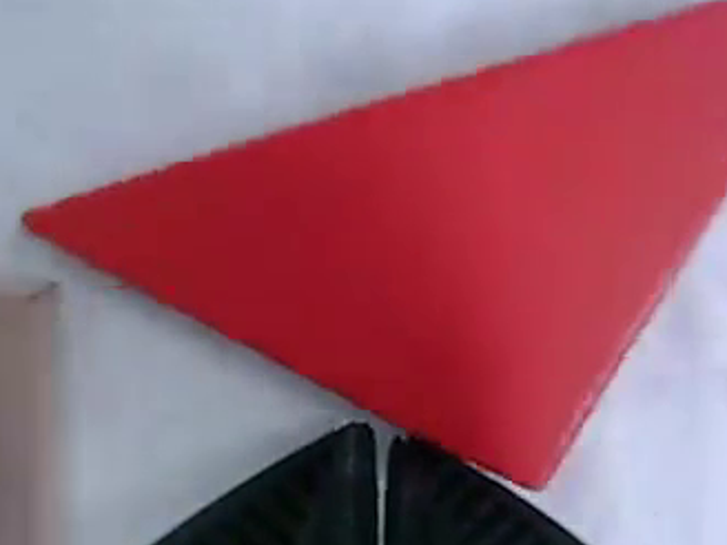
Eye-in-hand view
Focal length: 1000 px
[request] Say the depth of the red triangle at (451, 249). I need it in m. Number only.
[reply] 0.120
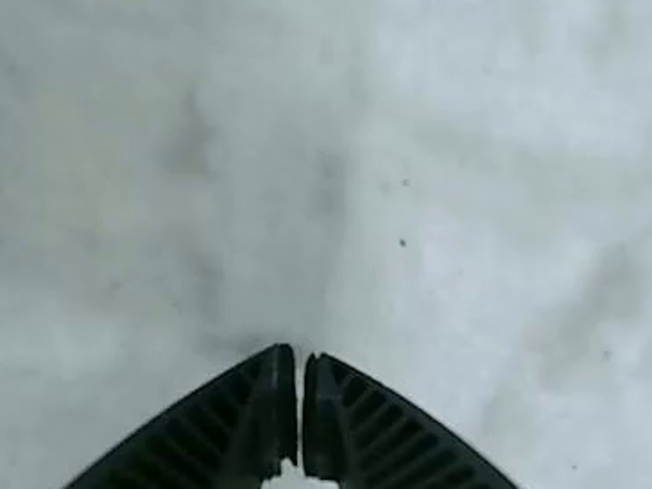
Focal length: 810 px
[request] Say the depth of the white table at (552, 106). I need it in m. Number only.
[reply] 0.112
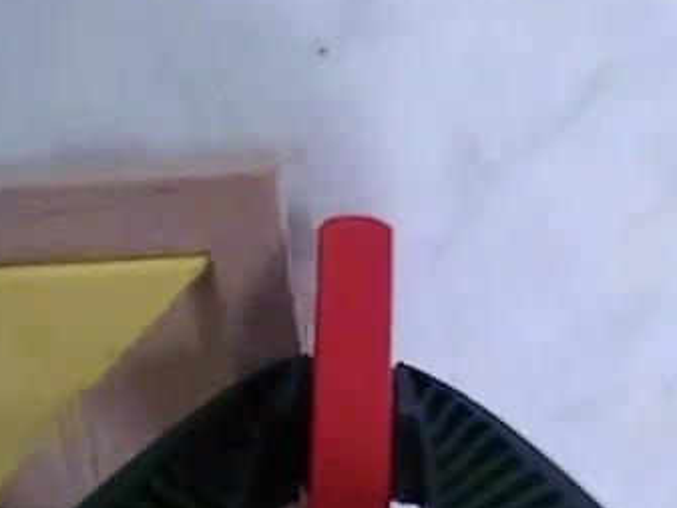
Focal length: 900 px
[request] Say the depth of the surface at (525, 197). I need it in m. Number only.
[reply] 0.117
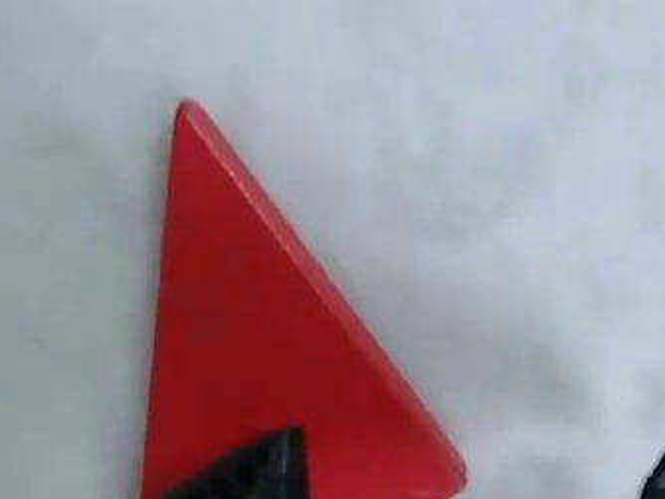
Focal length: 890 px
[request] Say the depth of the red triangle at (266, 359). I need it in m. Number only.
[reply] 0.132
